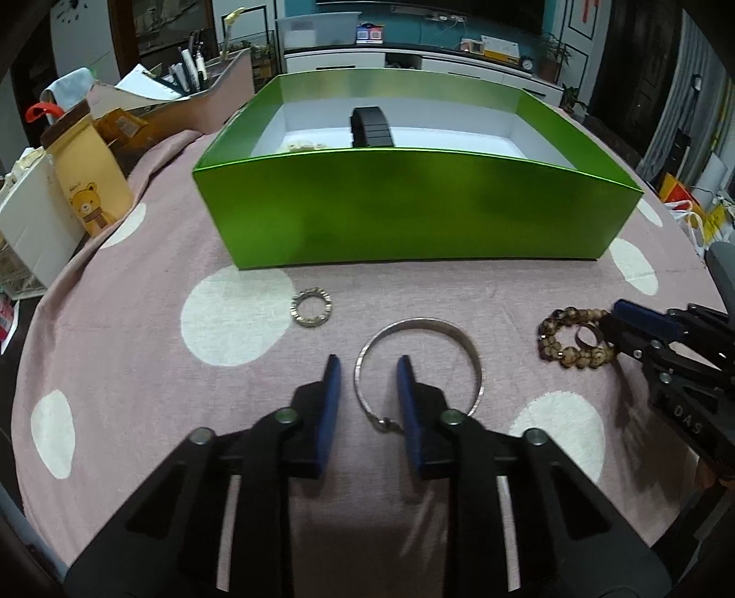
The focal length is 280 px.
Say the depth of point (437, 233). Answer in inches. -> 5.9 inches
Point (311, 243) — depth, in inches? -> 5.9 inches
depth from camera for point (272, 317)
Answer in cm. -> 14.5 centimeters
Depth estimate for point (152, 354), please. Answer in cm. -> 12.7 centimeters
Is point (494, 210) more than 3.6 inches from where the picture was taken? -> yes
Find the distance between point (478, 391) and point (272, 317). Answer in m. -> 0.112 meters
